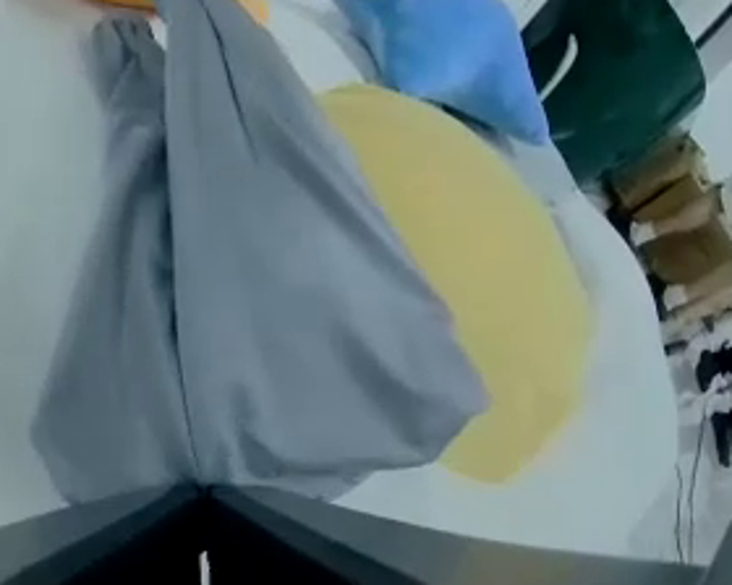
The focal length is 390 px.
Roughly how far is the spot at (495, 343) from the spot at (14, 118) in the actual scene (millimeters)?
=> 310 mm
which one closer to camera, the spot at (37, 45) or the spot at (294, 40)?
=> The spot at (37, 45)
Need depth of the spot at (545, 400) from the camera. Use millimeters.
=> 289 mm
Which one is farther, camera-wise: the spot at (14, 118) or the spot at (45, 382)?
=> The spot at (14, 118)
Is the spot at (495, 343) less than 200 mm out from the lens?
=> Nope
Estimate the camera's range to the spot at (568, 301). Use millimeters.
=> 372 mm
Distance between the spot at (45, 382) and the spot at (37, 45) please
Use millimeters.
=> 215 mm
